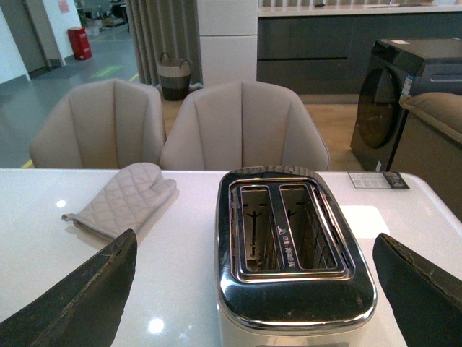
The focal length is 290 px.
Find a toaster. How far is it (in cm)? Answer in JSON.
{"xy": [296, 285], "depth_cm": 26.3}
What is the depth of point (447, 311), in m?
0.070
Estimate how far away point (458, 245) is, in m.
0.553
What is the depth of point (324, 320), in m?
0.238
